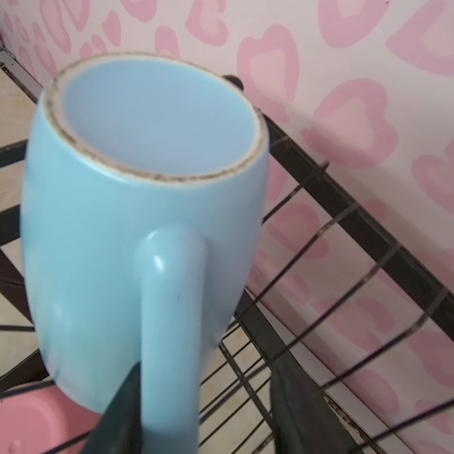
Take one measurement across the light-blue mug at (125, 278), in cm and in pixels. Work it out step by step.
Actual span ≈ 10.7 cm
Opposite edges: (99, 413), (169, 58)
Span in pixels = √((169 − 99)² + (413 − 58)²) = 362 px
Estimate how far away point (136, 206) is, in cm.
6.7
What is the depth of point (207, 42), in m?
0.269
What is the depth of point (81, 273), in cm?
7.7
